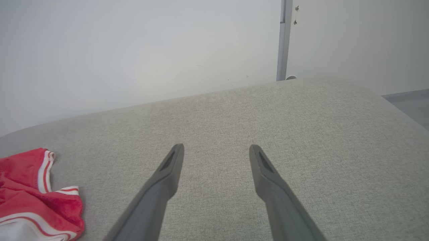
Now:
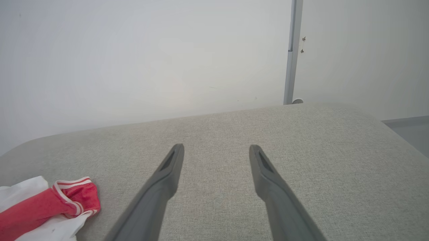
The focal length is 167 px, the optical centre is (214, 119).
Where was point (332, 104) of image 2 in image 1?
[327, 78]
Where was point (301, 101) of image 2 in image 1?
[295, 78]
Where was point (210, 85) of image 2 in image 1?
[198, 63]
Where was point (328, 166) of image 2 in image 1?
[325, 142]
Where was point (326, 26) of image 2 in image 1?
out of view
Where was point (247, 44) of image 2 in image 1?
[236, 14]
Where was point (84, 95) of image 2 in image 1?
[60, 80]
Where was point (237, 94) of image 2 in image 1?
[227, 72]
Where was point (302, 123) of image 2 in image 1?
[296, 99]
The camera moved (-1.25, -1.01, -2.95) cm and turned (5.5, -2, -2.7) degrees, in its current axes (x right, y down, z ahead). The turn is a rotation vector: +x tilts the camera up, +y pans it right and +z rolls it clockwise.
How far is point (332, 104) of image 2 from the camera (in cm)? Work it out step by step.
In image 1: (327, 78)
Lens distortion: small
Without the rotation = (327, 78) rotated by (-5.5, 2, 2.7) degrees = (335, 99)
Shift in y = 99 - 104 = -5 px, too small to triangulate
Depth by eye ≈ 43.1 cm
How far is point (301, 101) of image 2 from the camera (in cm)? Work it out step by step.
In image 1: (295, 78)
Lens distortion: small
Without the rotation = (295, 78) rotated by (-5.5, 2, 2.7) degrees = (302, 98)
Shift in y = 98 - 101 = -3 px, too small to triangulate
Depth by eye ≈ 67.7 cm
